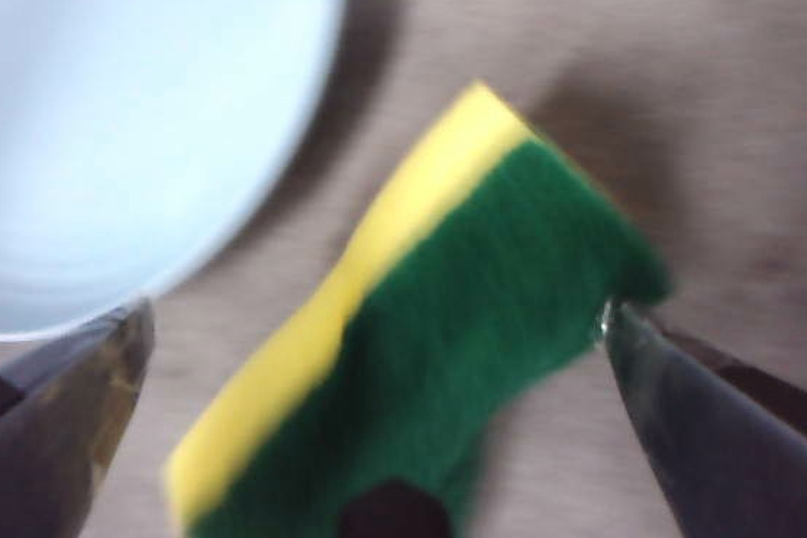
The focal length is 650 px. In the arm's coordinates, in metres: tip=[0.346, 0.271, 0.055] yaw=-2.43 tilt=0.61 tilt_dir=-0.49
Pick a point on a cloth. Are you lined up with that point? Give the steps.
Cloth: pixel (445, 337)
Spot straight below the gripper: (383, 314)
Offset right in the image ≈ 0.012 m
Offset up in the image ≈ -0.004 m
Image right, in the arm's axes = (cos(yaw), sin(yaw)) = (cos(-2.43), sin(-2.43)) = (-0.757, -0.653)
Image up, in the arm's axes = (-sin(yaw), cos(yaw)) = (0.653, -0.757)
Move = offset right * image right + offset up * image up = 0.012 * (-0.757, -0.653) + (-0.004) * (0.653, -0.757) = (-0.012, -0.005) m
Target = tip + move = (0.346, 0.271) + (-0.012, -0.005) = (0.334, 0.266) m
Distance to move = sqrt((-0.012)^2 + (-0.005)^2) = 0.013 m
Lined up (within 0.02 m)? 0.013 < 0.02, so yes
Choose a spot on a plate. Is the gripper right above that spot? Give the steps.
Plate: pixel (99, 60)
Spot straight below the gripper: (383, 314)
Offset right in the image ≈ -0.098 m
Offset up in the image ≈ 0.075 m
Image right, in the arm's axes = (cos(yaw), sin(yaw)) = (cos(-2.43), sin(-2.43)) = (-0.757, -0.653)
Image up, in the arm's axes = (-sin(yaw), cos(yaw)) = (0.653, -0.757)
Move = offset right * image right + offset up * image up = -0.098 * (-0.757, -0.653) + 0.075 * (0.653, -0.757) = (0.123, 0.007) m
Target = tip + move = (0.346, 0.271) + (0.123, 0.007) = (0.469, 0.278) m
Distance to move = sqrt(0.123^2 + 0.007^2) = 0.123 m
Lined up (within 0.02 m)? 0.123 >= 0.02, so no
